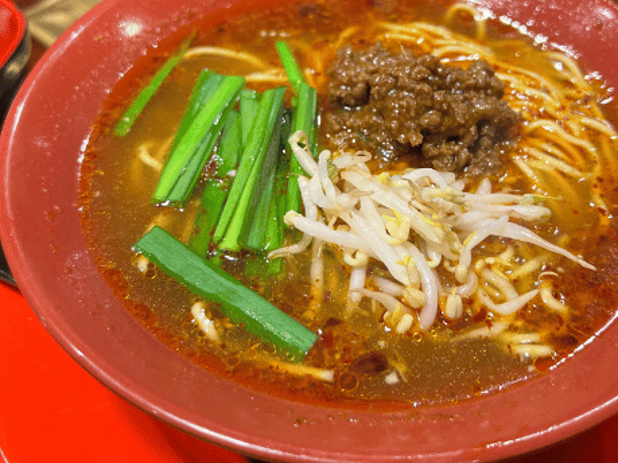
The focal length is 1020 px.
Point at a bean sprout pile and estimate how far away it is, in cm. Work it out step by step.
Position in the image: (419, 240)
Edges: (303, 202), (591, 267)
Size in pixels = sqrt((591 - 303)^2 + (267 - 202)^2) = 295 px
Actual size: about 8.4 cm
Distance = focal length * actual size / size in pixels = 1020 * 8.4 / 295 = 29.0 cm
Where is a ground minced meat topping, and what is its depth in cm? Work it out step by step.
Position in the image: (419, 109)
Edges: (329, 88), (515, 132)
Size in pixels = sqrt((515 - 329)^2 + (132 - 88)^2) = 191 px
Actual size: about 5.9 cm
Distance = focal length * actual size / size in pixels = 1020 * 5.9 / 191 = 31.5 cm
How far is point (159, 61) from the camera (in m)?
0.33
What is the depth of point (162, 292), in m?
0.28
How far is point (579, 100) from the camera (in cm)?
32.9
